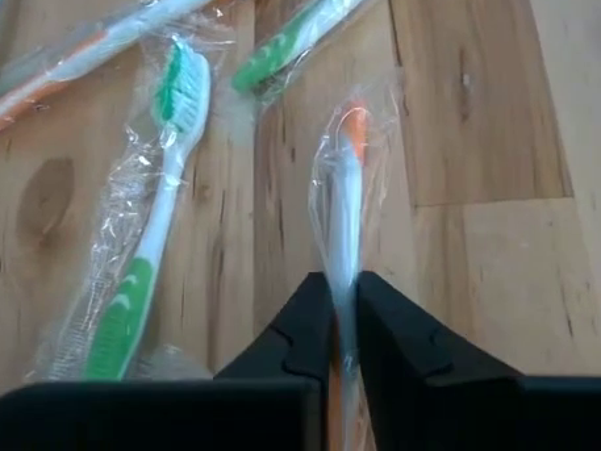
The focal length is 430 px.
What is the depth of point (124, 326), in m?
0.11
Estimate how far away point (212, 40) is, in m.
0.14
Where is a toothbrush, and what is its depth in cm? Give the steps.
Location: (337, 3)
Edge pixels: (295, 17), (316, 42)
Span in pixels = √((316 - 295)² + (42 - 17)²) = 33 px
Real span ≈ 1.1 cm
Depth = focal length × real span / span in pixels = 430 × 1.1 / 33 = 14.3 cm
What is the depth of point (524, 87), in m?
0.12
